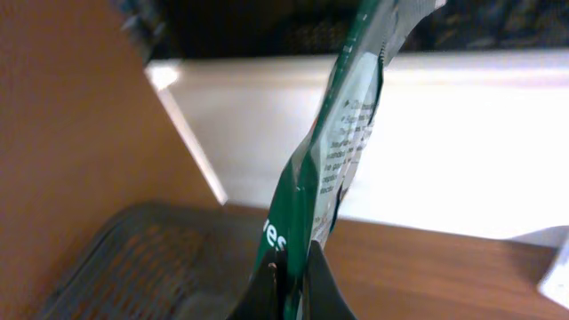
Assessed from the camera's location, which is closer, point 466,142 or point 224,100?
point 466,142

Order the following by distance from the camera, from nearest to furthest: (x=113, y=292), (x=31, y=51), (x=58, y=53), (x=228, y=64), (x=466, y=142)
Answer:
(x=31, y=51)
(x=58, y=53)
(x=113, y=292)
(x=466, y=142)
(x=228, y=64)

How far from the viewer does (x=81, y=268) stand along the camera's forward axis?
39.1 centimetres

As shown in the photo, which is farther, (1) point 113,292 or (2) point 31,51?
(1) point 113,292

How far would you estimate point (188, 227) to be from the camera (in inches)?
17.63

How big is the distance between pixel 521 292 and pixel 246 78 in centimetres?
64.7

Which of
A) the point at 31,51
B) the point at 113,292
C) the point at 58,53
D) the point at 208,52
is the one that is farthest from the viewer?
the point at 208,52

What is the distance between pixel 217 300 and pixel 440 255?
47.4 cm

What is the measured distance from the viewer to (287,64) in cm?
50.5

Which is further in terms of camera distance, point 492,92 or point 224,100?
point 224,100

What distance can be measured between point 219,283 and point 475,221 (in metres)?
0.55

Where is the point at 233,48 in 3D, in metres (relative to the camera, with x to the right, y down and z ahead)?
(-0.106, -0.226, 0.580)

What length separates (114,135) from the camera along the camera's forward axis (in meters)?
0.48

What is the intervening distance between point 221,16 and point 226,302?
0.56 meters

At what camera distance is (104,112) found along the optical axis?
0.47 m

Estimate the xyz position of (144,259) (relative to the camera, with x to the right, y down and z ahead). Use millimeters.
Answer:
(-237, 165, 482)

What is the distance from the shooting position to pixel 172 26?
1.902ft

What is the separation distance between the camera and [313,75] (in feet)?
1.61

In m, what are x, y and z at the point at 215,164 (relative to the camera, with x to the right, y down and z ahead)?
(-0.177, 0.008, 0.728)

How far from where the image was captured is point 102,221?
461mm

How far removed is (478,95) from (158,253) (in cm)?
58.0

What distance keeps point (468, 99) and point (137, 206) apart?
22.34 inches

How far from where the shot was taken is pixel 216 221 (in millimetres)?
413
